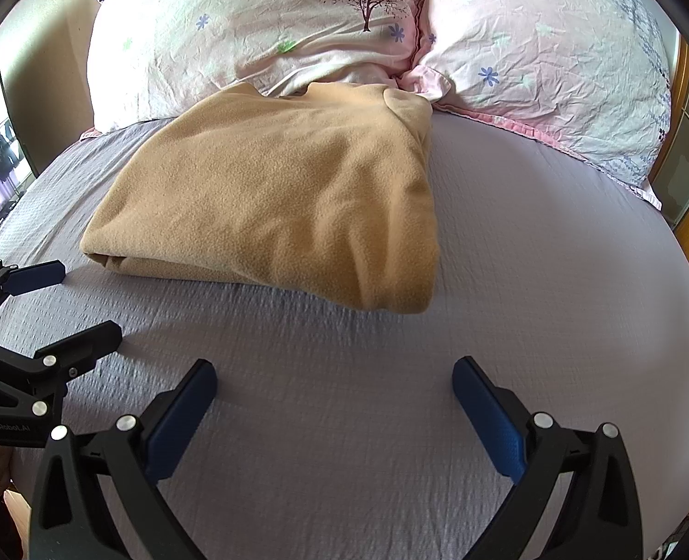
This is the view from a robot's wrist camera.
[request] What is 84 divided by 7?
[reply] 84 divided by 7 is 12.
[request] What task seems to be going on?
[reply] Folding a blanket on a bed
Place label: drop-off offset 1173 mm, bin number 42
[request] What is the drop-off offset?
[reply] 1173 mm
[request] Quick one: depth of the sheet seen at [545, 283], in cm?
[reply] roughly 14.8 cm
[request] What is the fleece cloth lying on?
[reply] The grey bed sheet
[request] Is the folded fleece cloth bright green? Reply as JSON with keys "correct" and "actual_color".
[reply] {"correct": false, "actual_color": "tan"}
